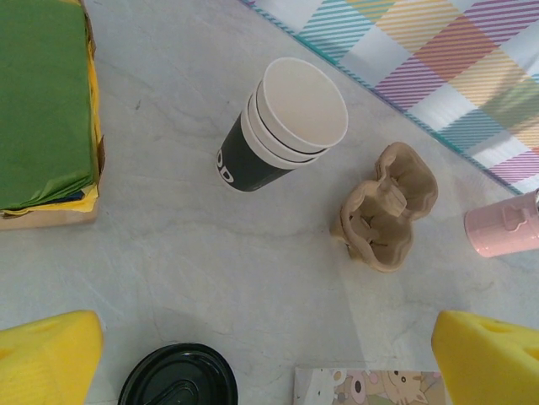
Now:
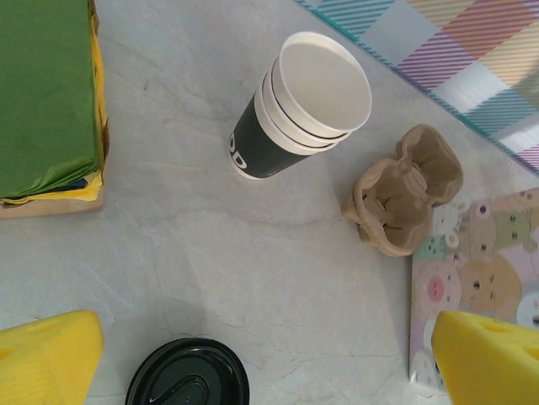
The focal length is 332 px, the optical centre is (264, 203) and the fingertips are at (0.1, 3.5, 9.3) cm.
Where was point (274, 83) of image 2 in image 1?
[259, 103]
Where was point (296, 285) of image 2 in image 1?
[282, 294]
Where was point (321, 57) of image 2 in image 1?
[302, 80]
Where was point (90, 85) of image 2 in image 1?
[87, 104]
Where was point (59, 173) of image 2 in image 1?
[57, 186]
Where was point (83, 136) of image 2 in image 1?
[80, 151]
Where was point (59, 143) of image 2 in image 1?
[57, 157]
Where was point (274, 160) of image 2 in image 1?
[260, 175]
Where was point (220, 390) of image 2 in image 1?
[209, 394]
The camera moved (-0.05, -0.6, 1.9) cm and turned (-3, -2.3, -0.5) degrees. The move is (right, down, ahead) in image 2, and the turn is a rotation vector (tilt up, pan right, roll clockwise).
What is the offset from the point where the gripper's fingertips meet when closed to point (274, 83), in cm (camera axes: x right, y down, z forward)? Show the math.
Match in image 1: (259, 103)
Lens distortion: small
Corrected for the turn = (259, 103) rotated by (3, 2.3, 0.5) degrees = (273, 84)
Disparity in x = 273 - 274 = -1 px, too small to triangulate
Depth by eye ≈ 24.6 cm
Right of the camera = (x - centre x) × depth / focal length = (274 - 264) × 24.6 / 332 = 0.7 cm
Down from the camera = (y - centre y) × depth / focal length = (83 - 203) × 24.6 / 332 = -8.9 cm
From the fingertips = (right, down, depth) - fingertips = (0.7, -8.9, 24.6) - (0.1, 3.5, 9.3) = (0.6, -12.4, 15.3) cm
Between the fingers? no
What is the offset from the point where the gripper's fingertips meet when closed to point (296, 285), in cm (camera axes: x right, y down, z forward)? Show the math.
Match in image 1: (282, 294)
Lens distortion: small
Corrected for the turn = (282, 294) rotated by (3, 2.3, 0.5) degrees = (294, 276)
Disparity in y = 276 - 285 = -9 px, too small to triangulate
Depth by eye ≈ 35.4 cm
Right of the camera = (x - centre x) × depth / focal length = (296 - 264) × 35.4 / 332 = 3.4 cm
Down from the camera = (y - centre y) × depth / focal length = (285 - 203) × 35.4 / 332 = 8.7 cm
From the fingertips = (right, down, depth) - fingertips = (3.4, 8.7, 35.4) - (0.1, 3.5, 9.3) = (3.3, 5.2, 26.1) cm
Between the fingers? no
